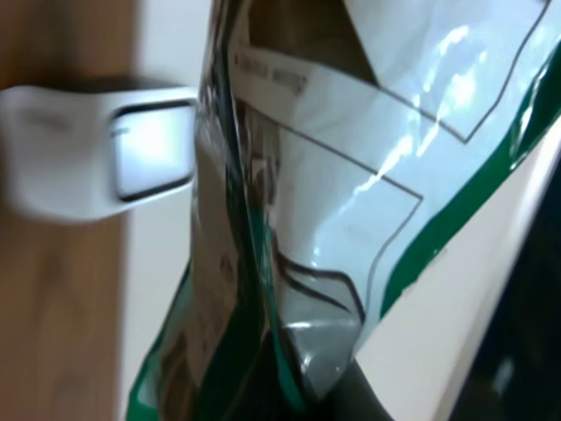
- I want to know how far pixel <327, 343> is from the camera. Reply in plain English.
- Measured from the camera, pixel <327, 343> is 61 mm away.
- I want to know how far pixel <37, 13> is from the camera. Reply in plain English.
- Measured from the camera, pixel <37, 13> is 267 mm away.
- I want to know how far pixel <9, 49> is from the camera. Reply in plain English.
- Measured from the camera, pixel <9, 49> is 256 mm away.
- I want to know how far pixel <5, 315> is from the camera. Reply in plain English.
- Measured from the camera, pixel <5, 315> is 314 mm away.
- I want to know how far pixel <15, 74> is from the camera. Reply in plain English.
- Measured from the camera, pixel <15, 74> is 265 mm away.
- I want to know how far pixel <401, 329> is from the camera. Reply in plain English.
- Measured from the camera, pixel <401, 329> is 387 mm away.
- Depth to pixel <143, 189>, please. Reply in plain English.
- From the viewpoint of this photo, pixel <143, 189> is 310 mm away.
- Q: distance between pixel <9, 49> and pixel <5, 315>? Reply in plain English.
- Pixel <9, 49> and pixel <5, 315> sit about 192 mm from each other.
